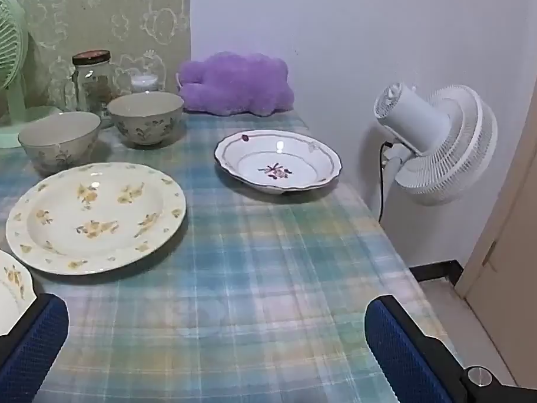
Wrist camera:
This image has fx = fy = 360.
- What's the physical length of the purple plush? [millimetres] Answer in JSON.
- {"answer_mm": 215}
- Which has more distance from the camera: the yellow-flowered plate at (x=95, y=217) or the purple plush? Answer in JSON.
- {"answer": "purple plush"}
